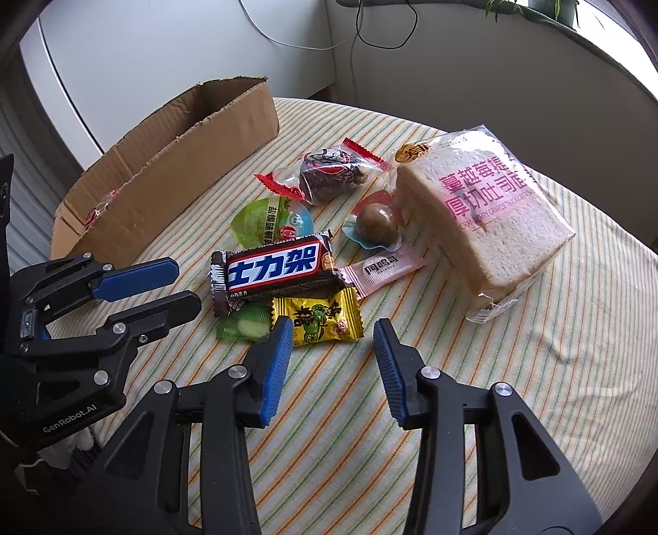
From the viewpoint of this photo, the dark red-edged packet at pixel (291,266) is 13 cm away.
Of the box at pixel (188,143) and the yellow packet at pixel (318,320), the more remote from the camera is the box.
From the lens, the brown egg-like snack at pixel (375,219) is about 15 cm away.
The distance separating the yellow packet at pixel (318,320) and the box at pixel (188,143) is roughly 16 cm.
